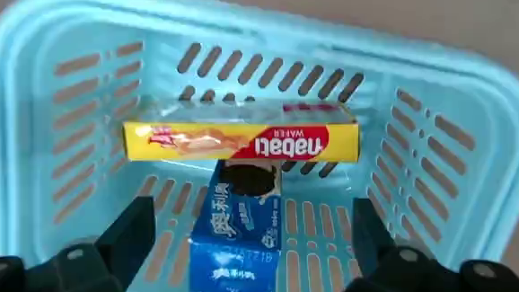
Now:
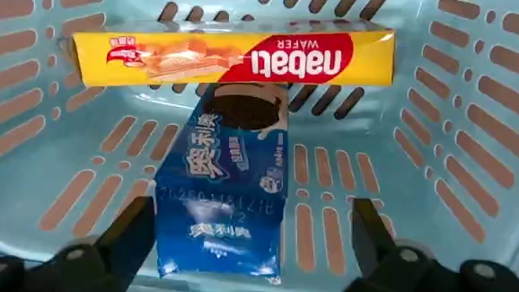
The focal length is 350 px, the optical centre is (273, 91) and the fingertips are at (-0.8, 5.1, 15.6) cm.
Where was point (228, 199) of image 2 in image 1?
[241, 252]
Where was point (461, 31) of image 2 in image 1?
[411, 119]
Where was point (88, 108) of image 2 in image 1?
[122, 171]
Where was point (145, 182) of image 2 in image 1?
[170, 233]
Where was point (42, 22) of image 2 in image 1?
[101, 113]
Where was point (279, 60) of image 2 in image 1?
[275, 145]
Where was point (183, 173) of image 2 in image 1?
[209, 233]
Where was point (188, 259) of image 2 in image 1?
out of view
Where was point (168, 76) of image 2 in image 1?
[194, 155]
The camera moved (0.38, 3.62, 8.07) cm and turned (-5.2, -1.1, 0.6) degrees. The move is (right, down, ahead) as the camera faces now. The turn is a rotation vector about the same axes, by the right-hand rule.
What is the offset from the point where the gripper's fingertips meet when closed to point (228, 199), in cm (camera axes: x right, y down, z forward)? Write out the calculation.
In image 1: (241, 252)
Lens distortion: small
With the camera's turn undone = (241, 252) rotated by (5.2, 1.1, -0.6) degrees = (250, 215)
Parallax in x = 250 - 228 = 22 px
Pixels from centre = 250 - 273 = -23 px
Depth = (focal length · move right - pixels from centre · move ahead) / parallax = (350 · 0.38 - (-23) · 8.07) / 22 = (133 - (-185.61)) / 22 = 318.61 / 22 = 14.5 cm
Right of the camera = (x - centre x) · depth / focal length = (228 - 273) · 14.5 / 350 = -1.9 cm
Down from the camera = (y - centre y) · depth / focal length = (199 - 91) · 14.5 / 350 = 4.5 cm
Offset = (right, down, depth) - fingertips = (-1.9, 4.5, 14.5) - (-0.8, 5.1, 15.6) = (-1.1, -0.6, -1.1) cm
Would closing now pinch that exact spot? yes
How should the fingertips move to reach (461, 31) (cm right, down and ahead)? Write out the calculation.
In image 1: (411, 119)
Lens distortion: small
With the camera's turn undone = (411, 119) rotated by (5.2, 1.1, -0.6) degrees = (419, 86)
Parallax in y = 86 - 31 = 55 px
Pixels from centre = 86 - 91 = -5 px
Depth = (focal length · move down - pixels from centre · move ahead) / parallax = (350 · 3.62 - (-5) · 8.07) / 55 = (1267 - (-40.35)) / 55 = 1307.35 / 55 = 23.8 cm
Right of the camera = (x - centre x) · depth / focal length = (461 - 273) · 23.8 / 350 = 12.8 cm
Down from the camera = (y - centre y) · depth / focal length = (31 - 91) · 23.8 / 350 = -4.1 cm
Offset = (right, down, depth) - fingertips = (12.8, -4.1, 23.8) - (-0.8, 5.1, 15.6) = (13.6, -9.2, 8.2) cm
Would closing now pinch that exact spot? no
